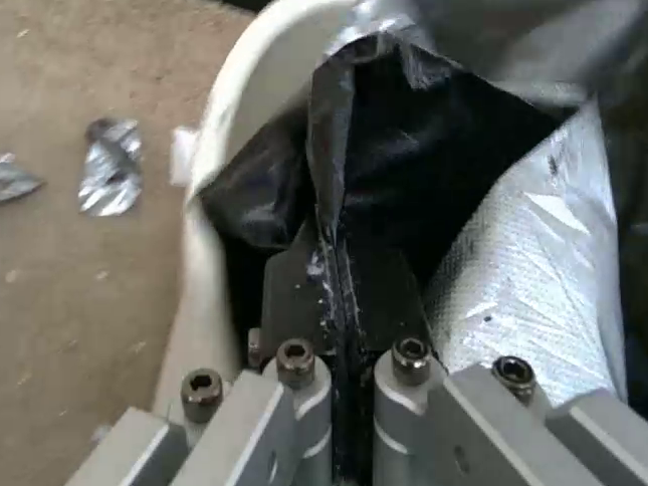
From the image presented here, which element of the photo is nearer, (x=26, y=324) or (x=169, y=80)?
(x=26, y=324)

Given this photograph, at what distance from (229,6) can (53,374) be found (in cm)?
37.4

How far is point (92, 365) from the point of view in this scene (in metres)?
0.384

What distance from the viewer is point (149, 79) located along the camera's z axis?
1.634 ft

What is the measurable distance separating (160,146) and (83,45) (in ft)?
0.374

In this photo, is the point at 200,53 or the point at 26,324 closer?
the point at 26,324

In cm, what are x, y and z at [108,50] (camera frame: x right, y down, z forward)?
(-22.6, -15.1, 48.6)

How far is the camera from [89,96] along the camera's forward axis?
0.460m

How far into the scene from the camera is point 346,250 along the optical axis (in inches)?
5.33

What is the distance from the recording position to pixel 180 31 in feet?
1.763

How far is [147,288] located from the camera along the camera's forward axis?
424mm

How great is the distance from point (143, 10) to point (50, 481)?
1.220ft

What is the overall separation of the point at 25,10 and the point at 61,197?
165 millimetres

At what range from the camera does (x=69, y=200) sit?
417 millimetres

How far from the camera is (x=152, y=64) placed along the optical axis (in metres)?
0.506

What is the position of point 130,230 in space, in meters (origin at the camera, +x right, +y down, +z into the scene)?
(-0.177, -0.008, 0.433)

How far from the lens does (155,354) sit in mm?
410

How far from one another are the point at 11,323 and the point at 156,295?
0.113 meters

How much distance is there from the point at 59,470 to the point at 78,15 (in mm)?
339

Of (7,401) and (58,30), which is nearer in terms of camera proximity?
(7,401)

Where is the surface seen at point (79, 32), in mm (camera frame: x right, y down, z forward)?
(-253, -163, 478)
